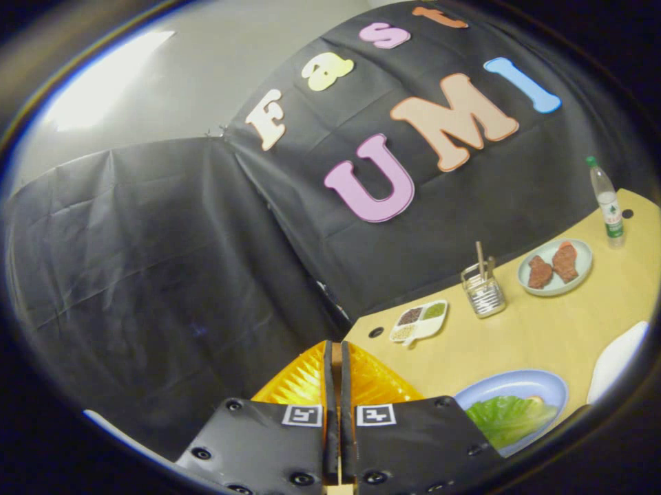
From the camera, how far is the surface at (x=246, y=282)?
81.9 centimeters
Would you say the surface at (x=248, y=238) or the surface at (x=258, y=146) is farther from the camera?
The surface at (x=258, y=146)
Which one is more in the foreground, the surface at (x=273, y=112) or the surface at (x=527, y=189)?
The surface at (x=527, y=189)
